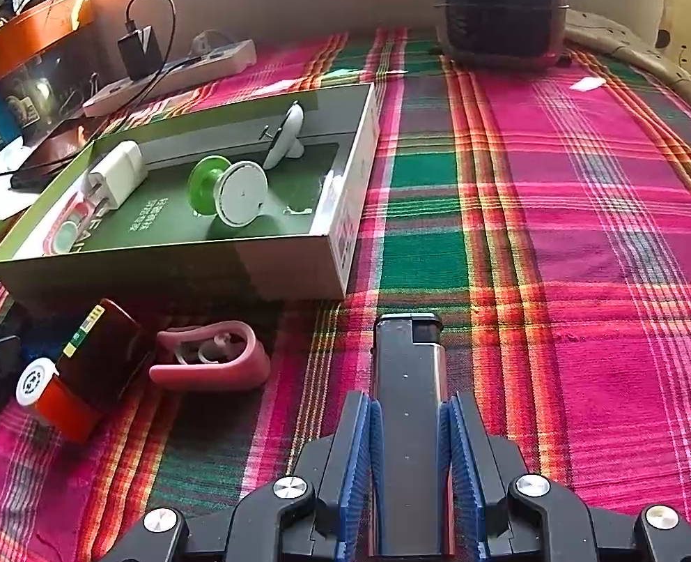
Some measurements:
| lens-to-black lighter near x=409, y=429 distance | 4.2 inches |
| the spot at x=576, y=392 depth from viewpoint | 5.0 inches |
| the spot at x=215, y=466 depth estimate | 5.4 inches |
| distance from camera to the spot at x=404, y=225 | 8.0 inches |
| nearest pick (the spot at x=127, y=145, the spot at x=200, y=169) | The spot at x=200, y=169 |
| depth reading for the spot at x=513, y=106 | 11.1 inches |
